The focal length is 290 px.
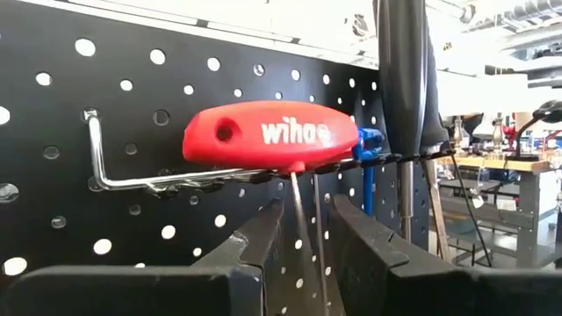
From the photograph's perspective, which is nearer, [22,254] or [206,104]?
[22,254]

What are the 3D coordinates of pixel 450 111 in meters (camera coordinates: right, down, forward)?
(1.067, -0.312, 1.797)

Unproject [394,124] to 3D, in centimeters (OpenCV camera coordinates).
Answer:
(7.6, -2.5, 19.3)

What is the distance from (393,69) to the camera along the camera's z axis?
0.189 meters

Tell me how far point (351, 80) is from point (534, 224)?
1976mm

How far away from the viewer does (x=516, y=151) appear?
1.613 metres

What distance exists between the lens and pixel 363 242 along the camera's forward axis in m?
0.072

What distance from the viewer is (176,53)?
12.9cm

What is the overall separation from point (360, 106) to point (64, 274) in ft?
0.666

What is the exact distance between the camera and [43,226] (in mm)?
103

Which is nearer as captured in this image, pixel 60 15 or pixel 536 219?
pixel 60 15

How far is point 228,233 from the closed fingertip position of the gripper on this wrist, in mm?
59

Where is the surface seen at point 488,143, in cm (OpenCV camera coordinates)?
(128.7, -10.9, 176.5)

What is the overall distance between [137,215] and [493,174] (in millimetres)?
2138

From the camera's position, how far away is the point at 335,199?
0.335 ft

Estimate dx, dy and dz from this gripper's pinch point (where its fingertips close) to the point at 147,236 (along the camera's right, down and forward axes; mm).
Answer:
(-70, 14, 15)

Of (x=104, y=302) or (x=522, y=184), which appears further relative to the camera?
(x=522, y=184)

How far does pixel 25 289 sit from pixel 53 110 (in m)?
0.091

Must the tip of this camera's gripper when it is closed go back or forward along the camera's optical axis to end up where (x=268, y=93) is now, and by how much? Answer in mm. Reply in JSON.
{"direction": "forward", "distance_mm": 51}

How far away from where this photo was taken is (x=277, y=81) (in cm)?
16.4

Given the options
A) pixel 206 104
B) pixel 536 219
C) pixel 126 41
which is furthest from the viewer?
pixel 536 219

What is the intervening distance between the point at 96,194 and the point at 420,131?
0.616 feet

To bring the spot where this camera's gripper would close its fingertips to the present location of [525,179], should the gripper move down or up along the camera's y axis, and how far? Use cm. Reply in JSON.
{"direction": "down", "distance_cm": 8.7}

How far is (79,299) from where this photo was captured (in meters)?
0.036

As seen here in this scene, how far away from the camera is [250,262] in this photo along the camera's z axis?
0.194ft

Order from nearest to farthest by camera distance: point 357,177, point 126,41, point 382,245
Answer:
point 382,245 → point 126,41 → point 357,177

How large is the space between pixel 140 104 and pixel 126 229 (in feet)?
0.175
